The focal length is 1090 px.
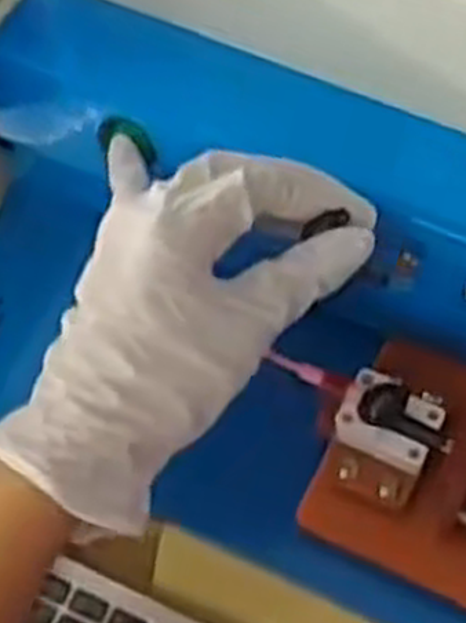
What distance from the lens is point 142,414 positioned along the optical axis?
0.365 m

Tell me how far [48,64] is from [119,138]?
0.059 m

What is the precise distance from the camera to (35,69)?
0.480 meters

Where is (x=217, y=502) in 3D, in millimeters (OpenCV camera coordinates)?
(-6, 78, 452)

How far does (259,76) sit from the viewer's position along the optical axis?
1.482 feet

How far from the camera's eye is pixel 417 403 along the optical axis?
1.350ft

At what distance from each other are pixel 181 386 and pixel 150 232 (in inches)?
2.05

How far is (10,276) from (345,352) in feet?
0.520

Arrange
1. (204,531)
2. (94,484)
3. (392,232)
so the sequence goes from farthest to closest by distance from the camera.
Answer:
(204,531) > (392,232) > (94,484)

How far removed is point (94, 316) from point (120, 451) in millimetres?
46

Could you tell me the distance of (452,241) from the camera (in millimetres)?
406

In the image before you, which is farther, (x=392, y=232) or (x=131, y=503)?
(x=392, y=232)

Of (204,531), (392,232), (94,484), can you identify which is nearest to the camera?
(94,484)

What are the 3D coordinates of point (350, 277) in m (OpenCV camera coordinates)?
(0.042, -0.012, 0.385)

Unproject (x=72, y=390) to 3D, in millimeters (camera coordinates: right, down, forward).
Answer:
(-52, 26, 361)

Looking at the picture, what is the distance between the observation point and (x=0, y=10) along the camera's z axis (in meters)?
0.472

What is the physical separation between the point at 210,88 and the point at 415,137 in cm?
9.1

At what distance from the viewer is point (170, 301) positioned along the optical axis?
0.361 m

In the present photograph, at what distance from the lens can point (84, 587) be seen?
0.489 meters

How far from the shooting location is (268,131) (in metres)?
0.449

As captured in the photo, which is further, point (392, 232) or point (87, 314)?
point (392, 232)

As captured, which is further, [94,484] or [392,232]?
[392,232]

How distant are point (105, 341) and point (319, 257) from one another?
0.079 meters
